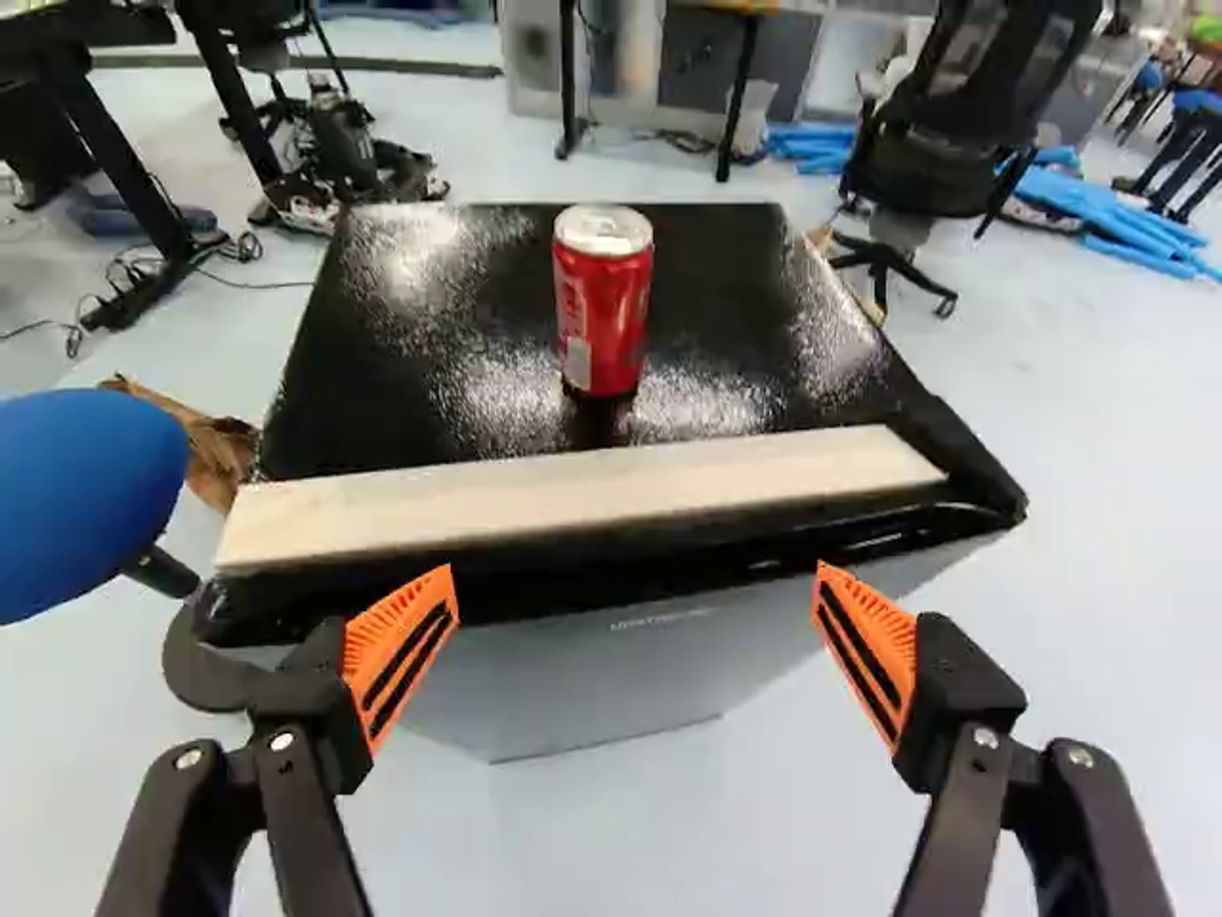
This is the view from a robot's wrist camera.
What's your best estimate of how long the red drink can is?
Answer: ~11.8cm
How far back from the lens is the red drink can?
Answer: ~27.5cm
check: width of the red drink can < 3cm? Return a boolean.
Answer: False
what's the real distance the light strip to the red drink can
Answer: ~11.6cm
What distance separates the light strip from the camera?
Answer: ~27.5cm
